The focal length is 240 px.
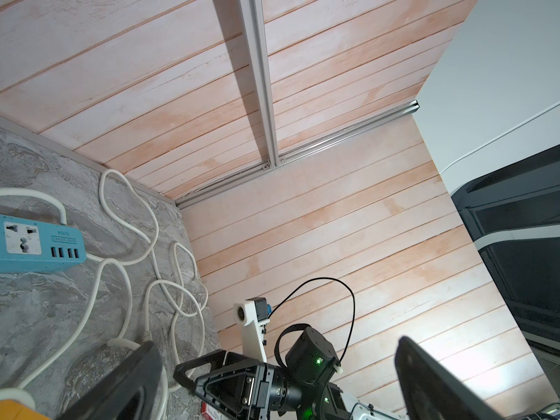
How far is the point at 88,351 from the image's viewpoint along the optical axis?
312mm

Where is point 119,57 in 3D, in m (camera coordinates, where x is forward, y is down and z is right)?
(0.349, -0.209, -0.235)

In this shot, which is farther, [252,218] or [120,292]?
[252,218]

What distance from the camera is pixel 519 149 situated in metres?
1.614

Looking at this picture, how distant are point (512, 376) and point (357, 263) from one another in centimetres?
57.8

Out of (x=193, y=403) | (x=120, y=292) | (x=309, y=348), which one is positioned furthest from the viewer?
(x=193, y=403)

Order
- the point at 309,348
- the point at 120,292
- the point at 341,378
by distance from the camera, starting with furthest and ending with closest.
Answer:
1. the point at 341,378
2. the point at 120,292
3. the point at 309,348

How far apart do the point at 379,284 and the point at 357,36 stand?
68.9 centimetres

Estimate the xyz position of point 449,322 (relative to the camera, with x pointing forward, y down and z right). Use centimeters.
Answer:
(78.7, 35.6, 57.1)

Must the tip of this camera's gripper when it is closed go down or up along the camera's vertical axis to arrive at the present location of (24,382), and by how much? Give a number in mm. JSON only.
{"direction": "down", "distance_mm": 113}

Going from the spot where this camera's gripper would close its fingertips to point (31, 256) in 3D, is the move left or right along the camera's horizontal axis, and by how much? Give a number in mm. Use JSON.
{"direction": "left", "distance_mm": 274}

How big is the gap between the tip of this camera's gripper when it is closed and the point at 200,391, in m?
0.269

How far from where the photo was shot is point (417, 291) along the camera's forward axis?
31.86 inches

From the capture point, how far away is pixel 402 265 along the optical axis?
0.825 meters

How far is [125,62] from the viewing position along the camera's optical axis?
35.9 cm

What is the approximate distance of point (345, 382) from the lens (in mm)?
772

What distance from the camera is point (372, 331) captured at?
794 mm

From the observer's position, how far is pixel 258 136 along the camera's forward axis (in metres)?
0.709

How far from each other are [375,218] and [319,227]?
206 millimetres

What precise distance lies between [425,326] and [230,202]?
78.2 centimetres

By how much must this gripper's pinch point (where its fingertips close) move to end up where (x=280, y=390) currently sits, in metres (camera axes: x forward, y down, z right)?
(0.214, 0.173, 0.002)

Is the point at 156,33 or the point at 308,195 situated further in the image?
the point at 308,195

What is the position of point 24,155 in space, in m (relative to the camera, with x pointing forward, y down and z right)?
(0.333, -0.072, -0.362)

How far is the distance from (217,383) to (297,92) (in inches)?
23.01

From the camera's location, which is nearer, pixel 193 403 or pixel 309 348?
pixel 309 348

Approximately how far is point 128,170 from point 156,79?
0.884 feet

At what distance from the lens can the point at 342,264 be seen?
32.59 inches
